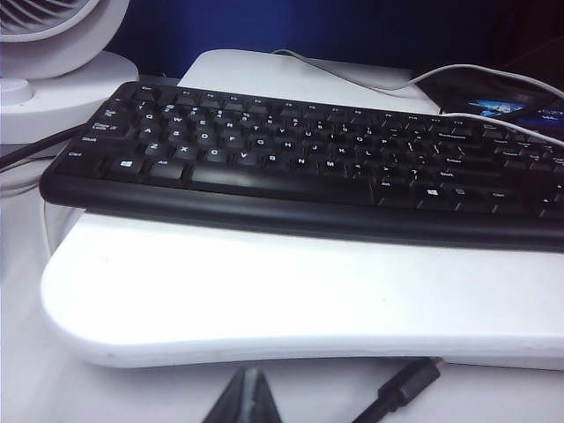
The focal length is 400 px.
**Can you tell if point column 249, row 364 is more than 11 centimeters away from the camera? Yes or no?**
yes

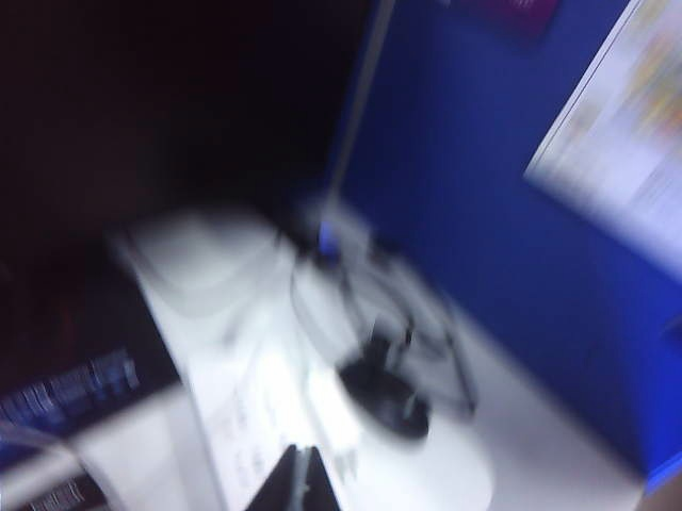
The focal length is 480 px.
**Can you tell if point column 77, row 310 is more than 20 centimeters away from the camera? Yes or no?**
yes

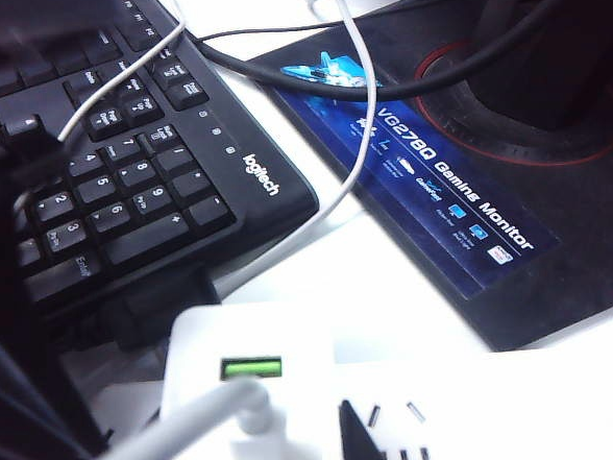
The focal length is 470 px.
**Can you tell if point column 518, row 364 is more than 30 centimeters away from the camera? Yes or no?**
no

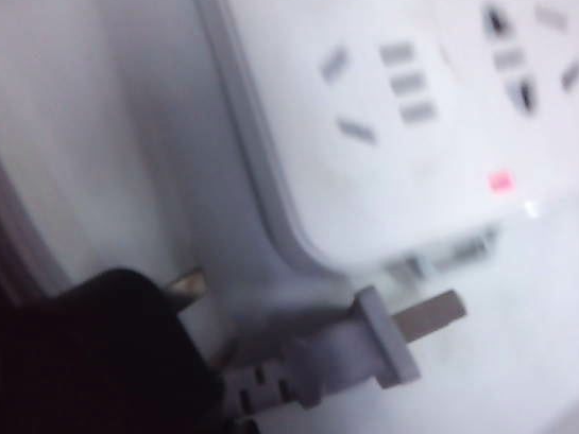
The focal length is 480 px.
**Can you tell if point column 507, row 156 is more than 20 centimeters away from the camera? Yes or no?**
no

